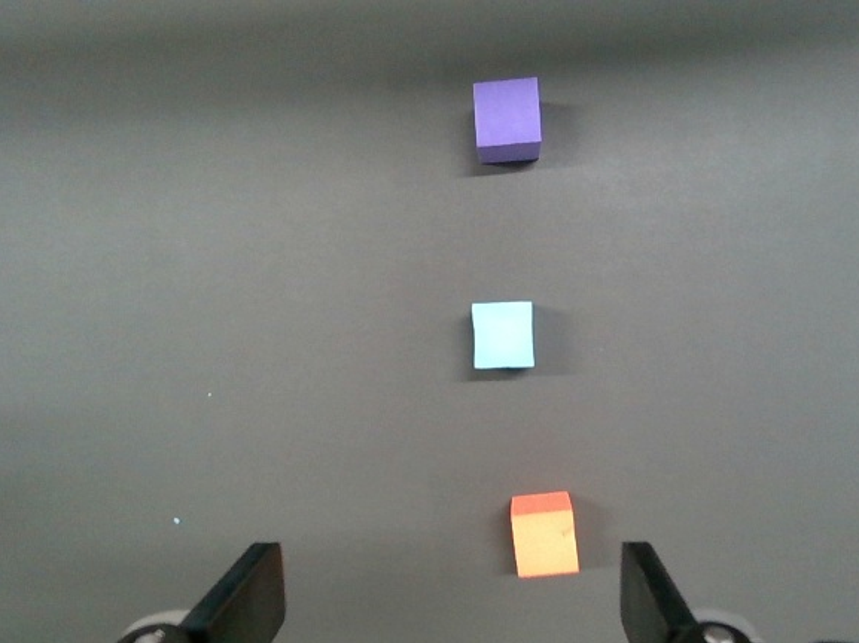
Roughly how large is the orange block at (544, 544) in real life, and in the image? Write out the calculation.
Actual size ~ 7.8 cm
Opposite edges: (539, 494), (548, 574)
Size in pixels = sqrt((548 - 539)**2 + (574 - 494)**2) = 81 px
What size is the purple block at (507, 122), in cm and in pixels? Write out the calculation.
Actual size ~ 7.0 cm
Opposite edges: (505, 81), (510, 161)
Size in pixels = sqrt((510 - 505)**2 + (161 - 81)**2) = 80 px
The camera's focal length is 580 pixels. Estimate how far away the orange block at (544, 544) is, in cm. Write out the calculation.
Depth = focal length * actual size / size in pixels = 580 * 7.8 / 81 = 55.9 cm
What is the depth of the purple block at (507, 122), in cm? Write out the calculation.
Depth = focal length * actual size / size in pixels = 580 * 7.0 / 80 = 50.8 cm
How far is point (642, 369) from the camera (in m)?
0.593
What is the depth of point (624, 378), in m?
0.595
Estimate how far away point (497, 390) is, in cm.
60.5
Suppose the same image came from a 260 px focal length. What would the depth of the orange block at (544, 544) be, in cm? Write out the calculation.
Depth = focal length * actual size / size in pixels = 260 * 7.8 / 81 = 25.0 cm
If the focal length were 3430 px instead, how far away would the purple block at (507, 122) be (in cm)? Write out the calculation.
Depth = focal length * actual size / size in pixels = 3430 * 7.0 / 80 = 300.1 cm
